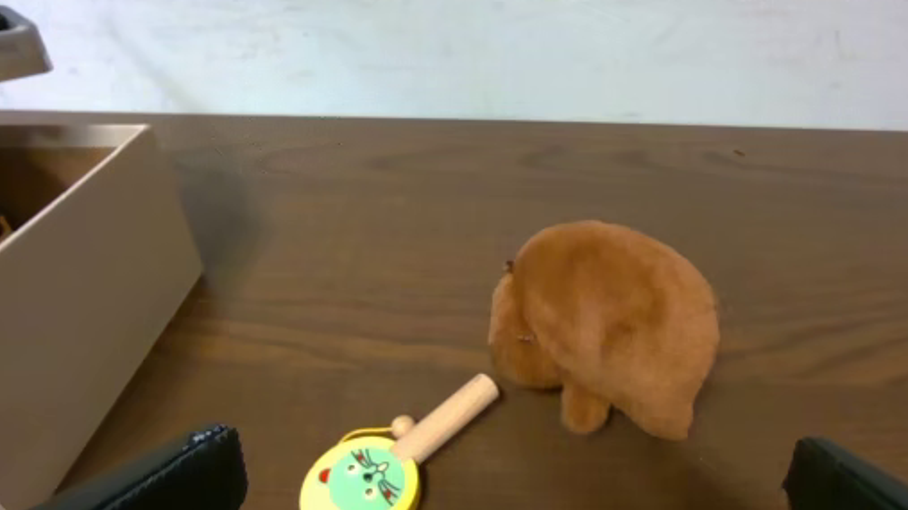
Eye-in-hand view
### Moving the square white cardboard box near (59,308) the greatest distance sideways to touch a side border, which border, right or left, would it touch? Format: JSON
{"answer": "right"}

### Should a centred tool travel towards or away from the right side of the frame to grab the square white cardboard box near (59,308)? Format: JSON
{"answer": "away from"}

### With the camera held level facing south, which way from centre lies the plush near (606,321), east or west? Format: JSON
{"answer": "west"}

